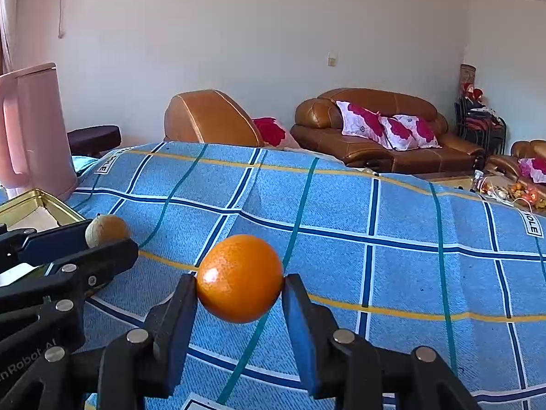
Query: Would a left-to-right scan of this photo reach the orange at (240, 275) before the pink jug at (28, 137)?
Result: No
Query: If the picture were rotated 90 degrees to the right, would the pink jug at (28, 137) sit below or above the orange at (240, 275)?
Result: Above
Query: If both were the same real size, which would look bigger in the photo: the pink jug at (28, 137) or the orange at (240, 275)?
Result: The orange
